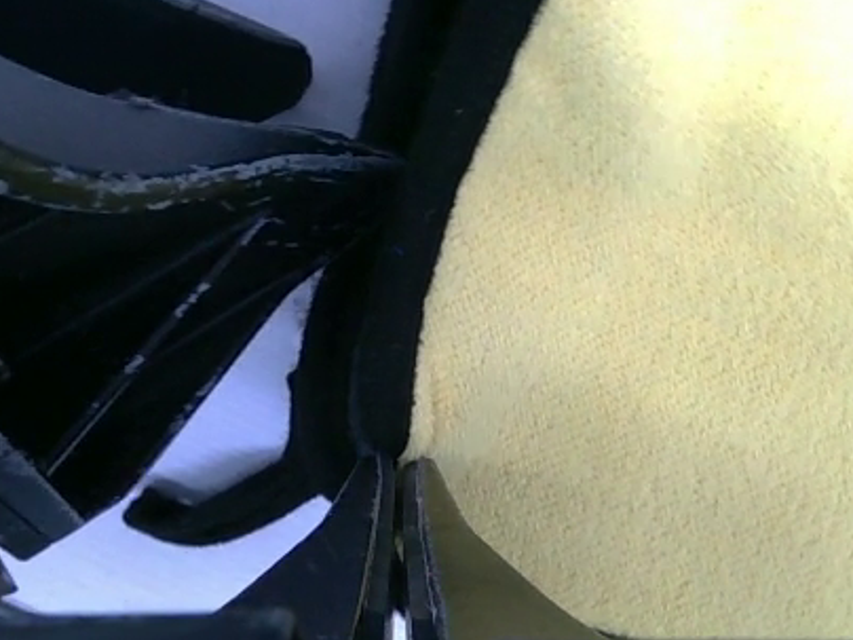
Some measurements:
Distance from the end of the fingers to the yellow cloth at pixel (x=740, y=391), please. Use inches. Use a full sentence.
The straight-line distance between the gripper tips and the yellow cloth is 2.5 inches.
